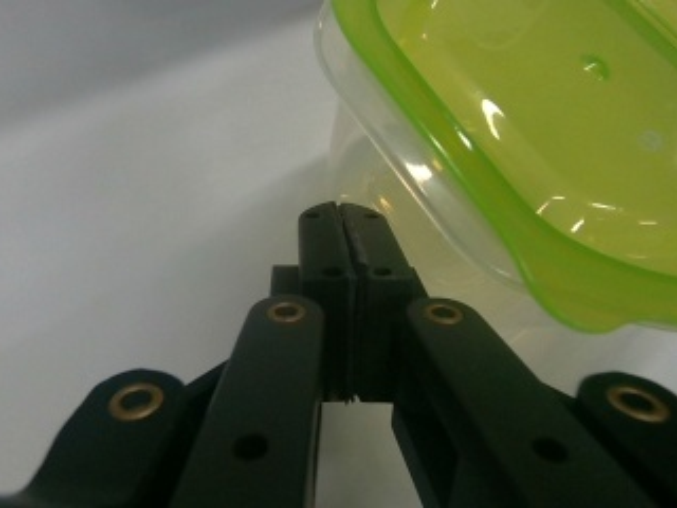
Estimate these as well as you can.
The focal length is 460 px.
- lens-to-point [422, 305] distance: 3.1 inches
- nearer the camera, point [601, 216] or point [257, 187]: point [257, 187]
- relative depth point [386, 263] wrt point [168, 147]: -1.7 inches
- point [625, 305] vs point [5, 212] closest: point [5, 212]
